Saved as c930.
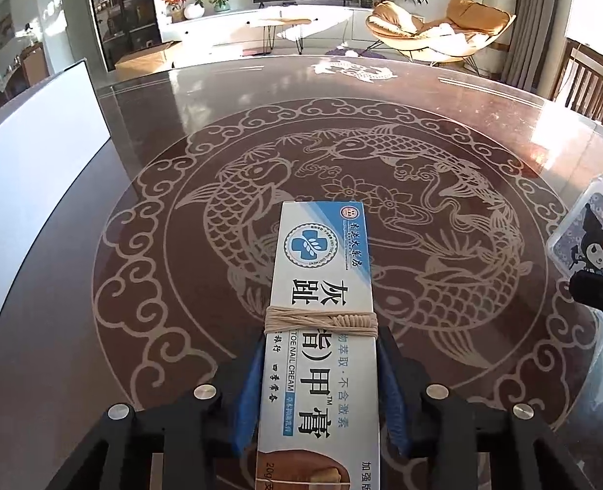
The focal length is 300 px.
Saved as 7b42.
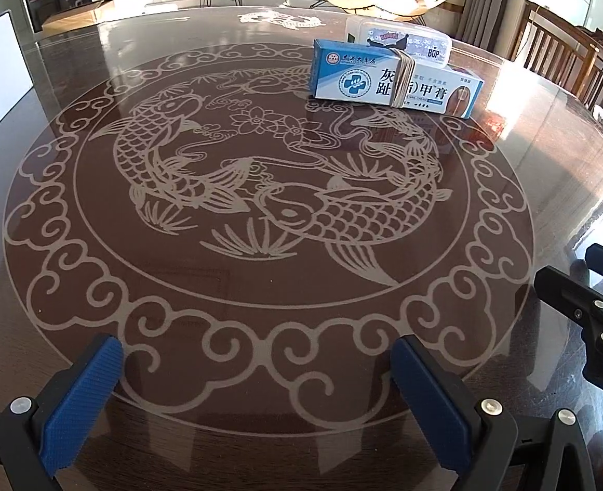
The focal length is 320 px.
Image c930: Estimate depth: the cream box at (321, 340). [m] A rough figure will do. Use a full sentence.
The cream box at (321, 340) appears at a camera distance of 0.10 metres.
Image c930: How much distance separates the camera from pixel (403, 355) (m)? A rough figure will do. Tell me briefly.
Pixel (403, 355) lies at roughly 0.12 metres from the camera.
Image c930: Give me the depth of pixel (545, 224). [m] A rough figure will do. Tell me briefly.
The distance from the camera to pixel (545, 224) is 0.17 metres.
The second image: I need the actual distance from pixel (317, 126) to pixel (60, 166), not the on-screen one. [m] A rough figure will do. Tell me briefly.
Between pixel (317, 126) and pixel (60, 166), the distance is 0.17 metres.
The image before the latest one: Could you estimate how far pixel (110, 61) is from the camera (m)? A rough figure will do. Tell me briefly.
The picture puts pixel (110, 61) at a depth of 2.30 metres.
